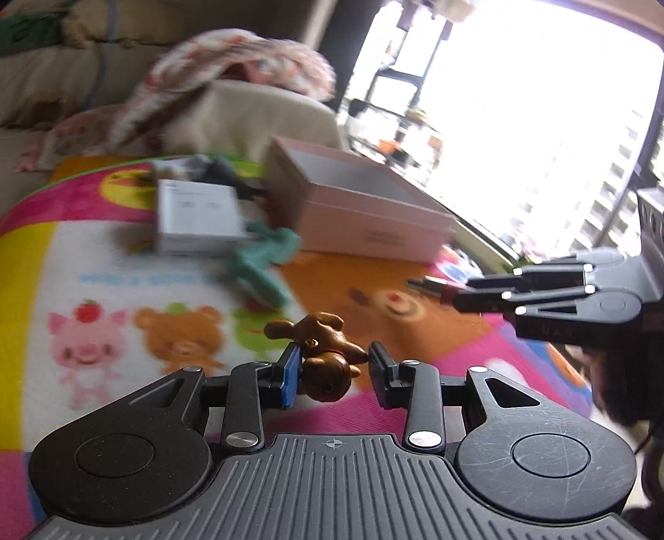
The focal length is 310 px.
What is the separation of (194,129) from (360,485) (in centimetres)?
49.5

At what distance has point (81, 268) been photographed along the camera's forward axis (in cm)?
16.6

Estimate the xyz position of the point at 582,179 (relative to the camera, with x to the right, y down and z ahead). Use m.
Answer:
(1.817, -0.691, 1.638)

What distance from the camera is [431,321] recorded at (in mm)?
278

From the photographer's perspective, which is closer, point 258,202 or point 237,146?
point 258,202

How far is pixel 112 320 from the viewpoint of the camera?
0.494 ft

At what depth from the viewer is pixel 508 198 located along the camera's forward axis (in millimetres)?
2123

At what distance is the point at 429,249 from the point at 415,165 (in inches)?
86.35

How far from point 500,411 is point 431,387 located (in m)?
0.022

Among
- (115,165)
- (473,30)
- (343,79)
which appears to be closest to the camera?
(115,165)

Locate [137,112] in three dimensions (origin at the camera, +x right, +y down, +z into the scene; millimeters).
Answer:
(-315, -261, 380)

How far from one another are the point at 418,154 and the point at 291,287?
2393 mm

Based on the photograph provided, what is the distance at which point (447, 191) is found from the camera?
2460 millimetres

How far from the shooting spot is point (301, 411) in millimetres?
157

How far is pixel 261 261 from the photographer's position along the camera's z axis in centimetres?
24.3

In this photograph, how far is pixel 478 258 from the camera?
2.036 m

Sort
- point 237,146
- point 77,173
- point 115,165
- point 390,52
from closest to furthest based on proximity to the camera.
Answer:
point 77,173 < point 115,165 < point 237,146 < point 390,52

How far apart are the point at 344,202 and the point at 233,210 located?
10.1 cm

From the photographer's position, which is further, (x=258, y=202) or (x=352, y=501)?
(x=258, y=202)

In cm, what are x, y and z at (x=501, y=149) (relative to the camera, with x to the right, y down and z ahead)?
(135.5, -99.9, 208.8)

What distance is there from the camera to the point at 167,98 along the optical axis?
0.397m

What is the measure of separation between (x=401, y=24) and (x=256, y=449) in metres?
2.523

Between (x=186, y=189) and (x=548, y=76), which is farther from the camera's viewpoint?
(x=548, y=76)
